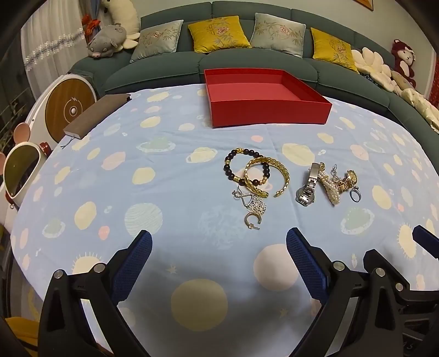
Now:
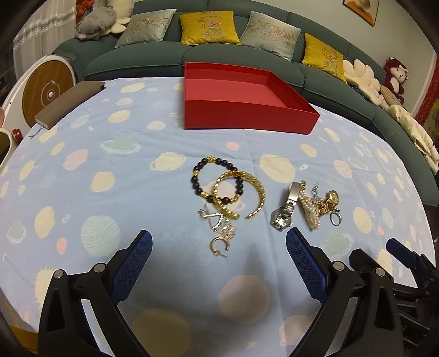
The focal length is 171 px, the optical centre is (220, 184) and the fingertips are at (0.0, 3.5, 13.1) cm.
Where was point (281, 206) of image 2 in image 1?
[304, 185]
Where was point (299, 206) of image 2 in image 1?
[320, 184]
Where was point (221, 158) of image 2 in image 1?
[248, 148]
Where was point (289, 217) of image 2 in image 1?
[311, 193]
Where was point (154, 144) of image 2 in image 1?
[187, 142]
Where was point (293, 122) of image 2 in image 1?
[309, 114]
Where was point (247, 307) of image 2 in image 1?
[278, 275]
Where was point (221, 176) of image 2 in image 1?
[250, 163]
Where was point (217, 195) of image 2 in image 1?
[247, 178]
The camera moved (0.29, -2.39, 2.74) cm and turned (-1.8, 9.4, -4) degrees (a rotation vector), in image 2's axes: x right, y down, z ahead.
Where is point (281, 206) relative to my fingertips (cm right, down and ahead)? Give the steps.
Match in image 1: (304, 185)
Lens distortion: small
With the camera's turn undone = (304, 185) rotated by (1.8, -9.4, 4) degrees = (271, 184)
Shift in y = 184 − 206 = -22 px
Pixels from centre = 184 − 184 = 0 px
Depth = (focal length × move down − pixels from centre × move ahead) ÷ shift = (171 × (-2.39) − 0 × 2.74) ÷ (-22) = (-408.69 − 0) ÷ (-22) = -408.69 ÷ (-22) = 18.6 cm
Right of the camera ≈ 7.0 cm
Down from the camera ≈ 2.5 cm
Offset = (right, down, depth) − fingertips = (7.0, 2.5, 18.6) − (0.0, 3.5, 13.1) = (7.0, -1.0, 5.5) cm
Between the fingers? no
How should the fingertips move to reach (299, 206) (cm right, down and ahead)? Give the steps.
Match in image 1: (320, 184)
Lens distortion: noticeable, but triangulation still works here
With the camera's turn undone = (320, 184) rotated by (1.8, -9.4, 4) degrees = (285, 184)
Shift in y = 184 − 206 = -22 px
Pixels from centre = 184 − 184 = 0 px
Depth = (focal length × move down − pixels from centre × move ahead) ÷ shift = (171 × (-2.39) − 0 × 2.74) ÷ (-22) = (-408.69 − 0) ÷ (-22) = -408.69 ÷ (-22) = 18.6 cm
Right of the camera ≈ 9.4 cm
Down from the camera ≈ 2.6 cm
Offset = (right, down, depth) − fingertips = (9.4, 2.6, 18.6) − (0.0, 3.5, 13.1) = (9.4, -0.9, 5.5) cm
Between the fingers? no
